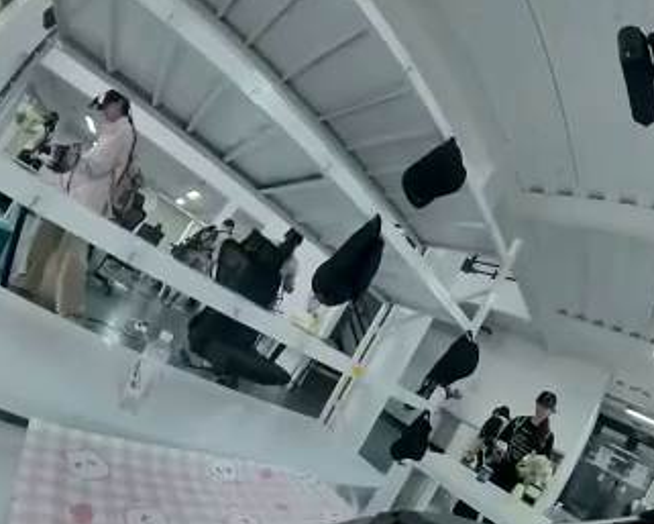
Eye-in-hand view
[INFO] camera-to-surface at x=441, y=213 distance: 4.7ft
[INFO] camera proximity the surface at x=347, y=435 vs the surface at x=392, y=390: the surface at x=392, y=390
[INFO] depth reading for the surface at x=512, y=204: 7.2ft
